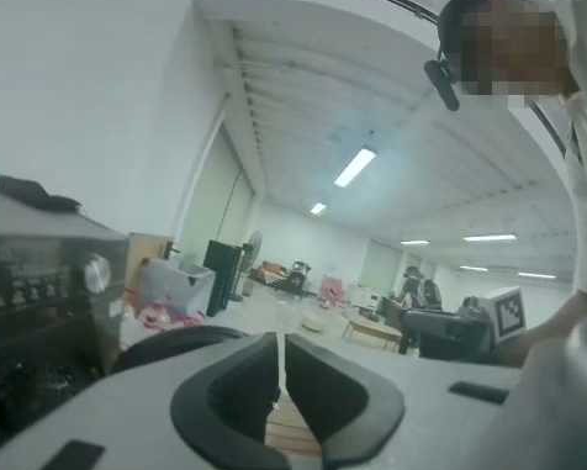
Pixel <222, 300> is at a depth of 263.0cm.
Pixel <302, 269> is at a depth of 564.7cm.
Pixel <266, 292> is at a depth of 482.8cm.
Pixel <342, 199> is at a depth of 479.3cm.
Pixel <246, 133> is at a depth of 281.4cm.
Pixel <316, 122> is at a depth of 232.8cm.
